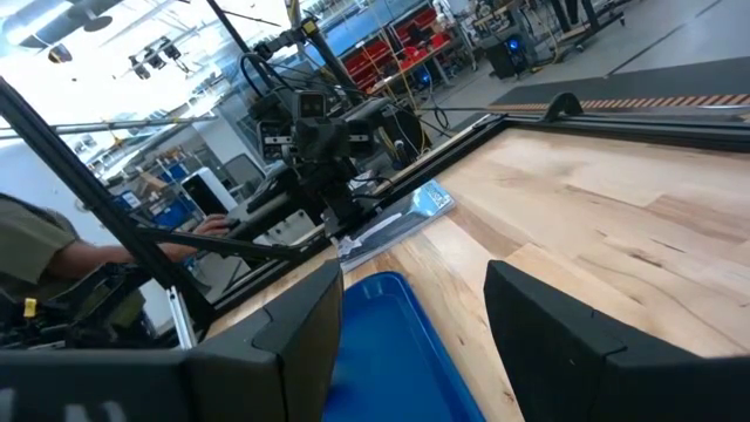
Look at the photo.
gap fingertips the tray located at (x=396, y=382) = 277 mm.
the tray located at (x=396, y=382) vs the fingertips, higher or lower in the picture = Lower.
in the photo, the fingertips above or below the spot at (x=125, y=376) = Above.
